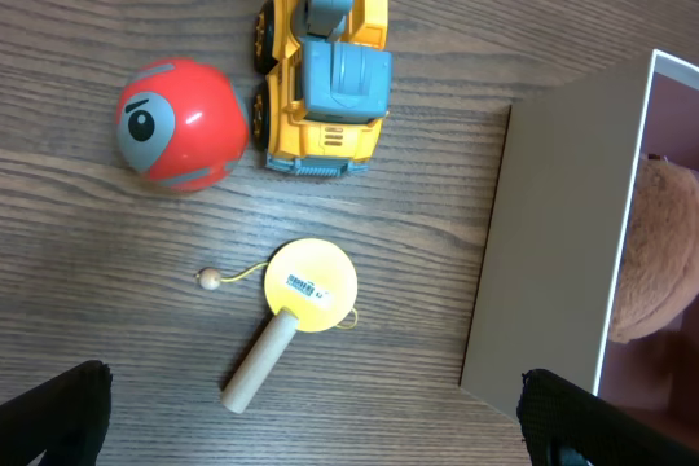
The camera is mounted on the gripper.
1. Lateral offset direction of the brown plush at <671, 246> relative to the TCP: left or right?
right
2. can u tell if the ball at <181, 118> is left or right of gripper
left
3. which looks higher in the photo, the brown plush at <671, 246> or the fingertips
the brown plush at <671, 246>
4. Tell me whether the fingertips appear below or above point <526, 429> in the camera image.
above
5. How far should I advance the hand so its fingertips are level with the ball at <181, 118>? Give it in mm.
100 millimetres
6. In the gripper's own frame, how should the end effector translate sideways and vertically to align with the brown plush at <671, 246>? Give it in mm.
174 millimetres right, 23 millimetres down
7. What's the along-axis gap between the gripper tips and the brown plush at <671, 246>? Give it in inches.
4 inches
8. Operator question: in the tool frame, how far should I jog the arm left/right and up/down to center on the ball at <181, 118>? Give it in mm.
54 millimetres left, 40 millimetres up
